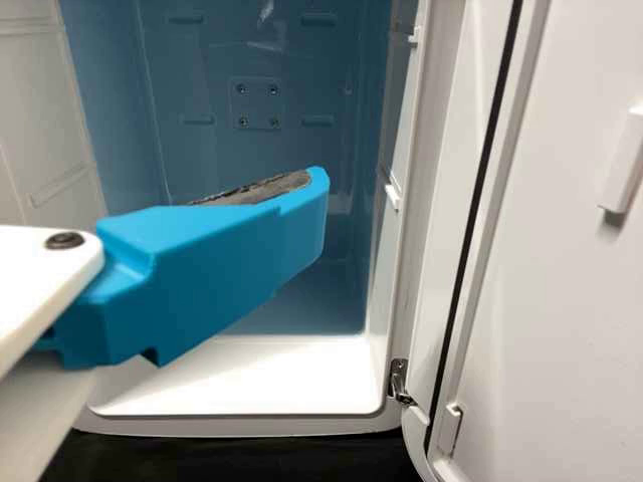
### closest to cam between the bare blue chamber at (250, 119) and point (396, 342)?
point (396, 342)

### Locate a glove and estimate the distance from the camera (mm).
not in frame

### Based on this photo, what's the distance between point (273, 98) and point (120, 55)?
130 millimeters

